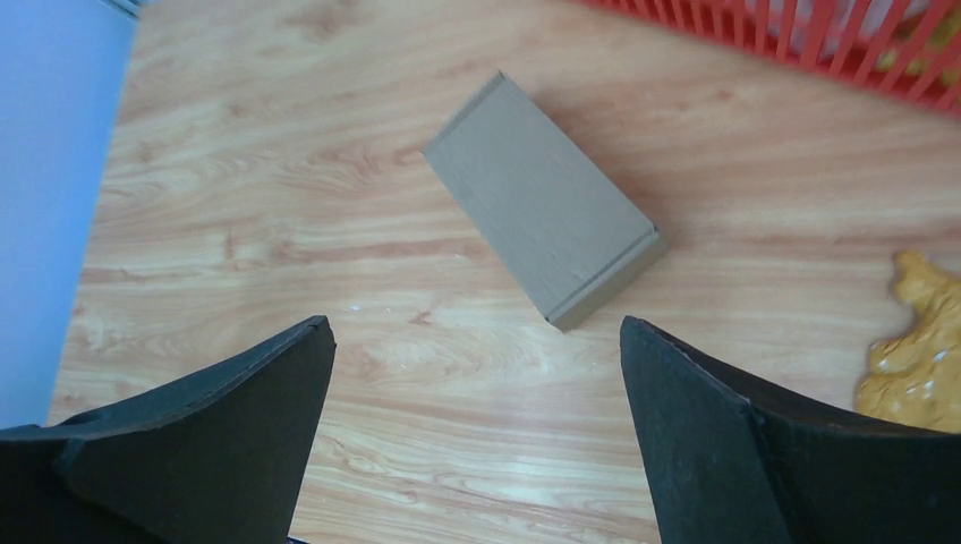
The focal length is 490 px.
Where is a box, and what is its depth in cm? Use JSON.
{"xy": [575, 243], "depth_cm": 32.3}
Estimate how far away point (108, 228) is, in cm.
69.1
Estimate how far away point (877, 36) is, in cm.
25.2
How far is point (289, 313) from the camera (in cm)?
49.9
